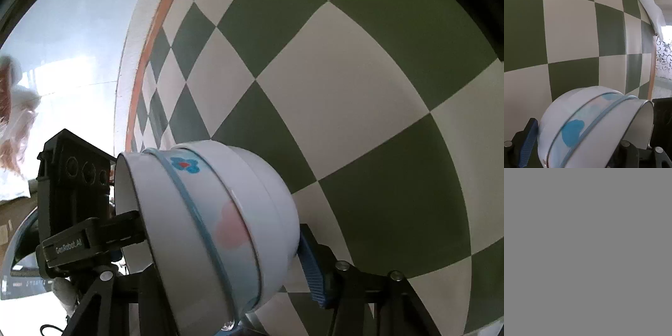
Which is nearer to the camera, would you say: pixel column 537, row 59 or pixel column 514, row 154? Tell me briefly.
Answer: Looks like pixel column 514, row 154.
Which is further into the scene, pixel column 520, row 143 or pixel column 570, row 47? Tell me briefly.
Answer: Farther: pixel column 570, row 47
What's the camera depth reading for pixel column 512, row 144? Tell me briefly.
Answer: Maybe 69 mm.
Distance from camera to pixel column 506, row 160: does it exceed 120 mm?
Answer: No.
Range to pixel column 513, row 149? Tell me briefly.
Answer: 66 mm from the camera.
